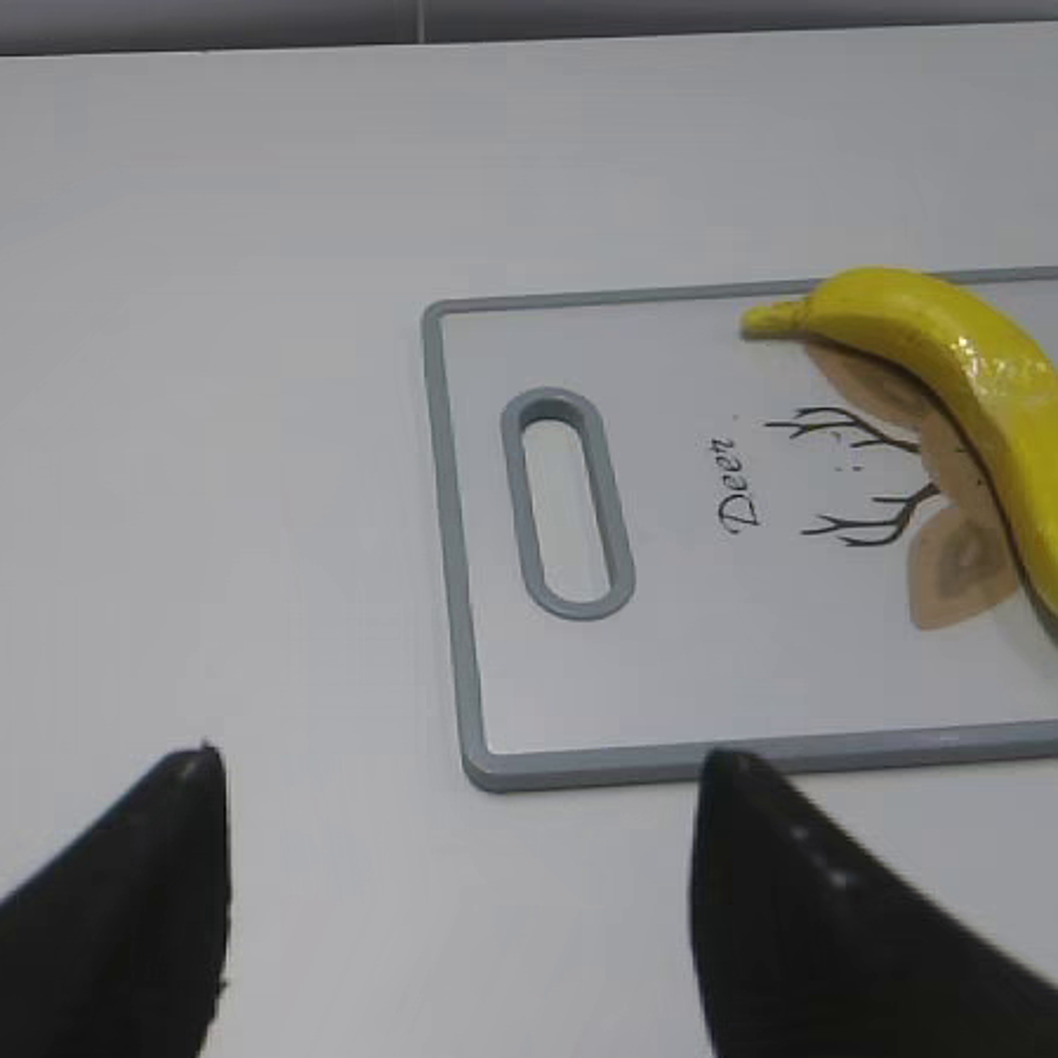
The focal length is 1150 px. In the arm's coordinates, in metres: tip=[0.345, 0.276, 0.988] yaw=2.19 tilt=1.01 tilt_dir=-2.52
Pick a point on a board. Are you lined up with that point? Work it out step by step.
Board: pixel (479, 710)
Spot straight below the gripper: below the image
Error right in the image ~ 0.011 m
Error up in the image ~ 0.137 m
Image right, in the arm's axes = (cos(yaw), sin(yaw)) = (cos(2.19), sin(2.19)) = (-0.580, 0.814)
Image up, in the arm's axes = (-sin(yaw), cos(yaw)) = (-0.814, -0.580)
Move = error right * image right + error up * image up = 0.011 * (-0.580, 0.814) + 0.137 * (-0.814, -0.580) = (-0.118, -0.071) m
Target = tip + move = (0.345, 0.276) + (-0.118, -0.071) = (0.227, 0.205) m
Length of the move = sqrt((-0.118)**2 + (-0.071)**2) = 0.138 m
Lined up (within 0.02 m)? 0.138 >= 0.02, so no
